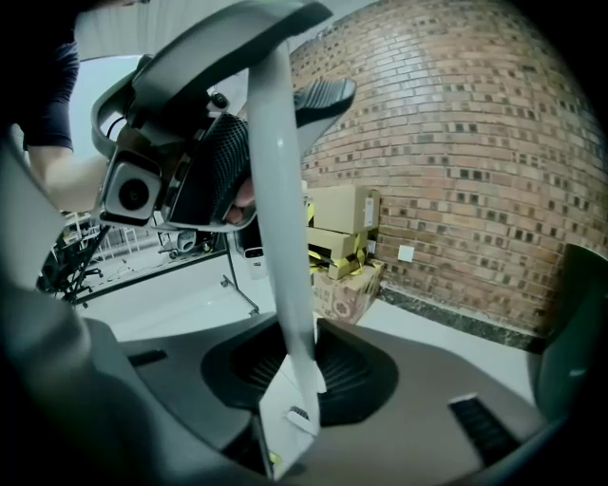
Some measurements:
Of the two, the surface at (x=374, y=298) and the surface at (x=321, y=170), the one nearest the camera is the surface at (x=374, y=298).
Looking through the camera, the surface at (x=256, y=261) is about 121 cm away.
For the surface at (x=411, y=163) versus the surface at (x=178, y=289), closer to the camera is the surface at (x=411, y=163).
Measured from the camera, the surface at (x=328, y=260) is 69 cm away.
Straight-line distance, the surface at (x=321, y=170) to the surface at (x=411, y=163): 66 cm.
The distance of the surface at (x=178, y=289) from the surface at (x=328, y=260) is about 137 cm.
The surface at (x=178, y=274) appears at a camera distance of 130 cm.
